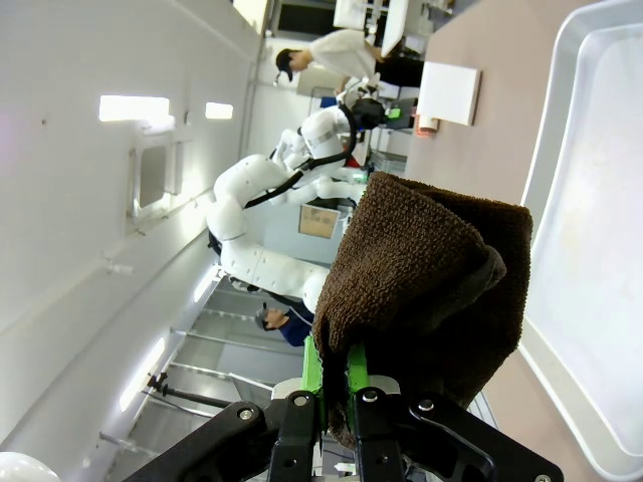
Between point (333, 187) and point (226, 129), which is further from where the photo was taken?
point (226, 129)

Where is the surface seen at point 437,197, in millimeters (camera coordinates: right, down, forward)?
(38, -16, 116)

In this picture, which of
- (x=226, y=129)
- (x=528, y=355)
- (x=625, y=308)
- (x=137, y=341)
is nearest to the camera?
(x=625, y=308)

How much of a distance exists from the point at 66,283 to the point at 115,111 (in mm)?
1211

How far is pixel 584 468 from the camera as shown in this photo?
209 mm

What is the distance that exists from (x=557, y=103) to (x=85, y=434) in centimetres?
313.4

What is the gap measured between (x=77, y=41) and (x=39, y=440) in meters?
2.43

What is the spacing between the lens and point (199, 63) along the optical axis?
3.30 meters

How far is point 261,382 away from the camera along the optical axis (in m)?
3.73

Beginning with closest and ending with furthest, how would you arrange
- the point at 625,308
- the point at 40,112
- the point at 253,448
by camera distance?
the point at 253,448
the point at 625,308
the point at 40,112

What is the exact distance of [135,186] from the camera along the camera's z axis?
263.1cm

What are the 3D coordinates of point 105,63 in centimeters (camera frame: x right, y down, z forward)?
(-141.3, -120.2, 189.3)

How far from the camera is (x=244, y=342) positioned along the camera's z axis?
13.996 ft

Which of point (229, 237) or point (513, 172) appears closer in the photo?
point (513, 172)

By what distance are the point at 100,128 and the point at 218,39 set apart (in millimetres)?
2218

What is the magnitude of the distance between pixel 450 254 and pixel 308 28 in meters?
5.71

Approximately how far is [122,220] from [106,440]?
183.7 cm

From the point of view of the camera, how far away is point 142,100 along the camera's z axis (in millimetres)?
2473

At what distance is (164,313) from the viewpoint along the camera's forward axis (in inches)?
140.38

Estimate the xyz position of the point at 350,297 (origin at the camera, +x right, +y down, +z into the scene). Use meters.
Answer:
(0.009, 0.016, 0.115)

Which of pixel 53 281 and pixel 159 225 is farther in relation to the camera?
pixel 159 225

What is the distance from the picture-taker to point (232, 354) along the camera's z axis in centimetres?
403.0

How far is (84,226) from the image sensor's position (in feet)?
6.82
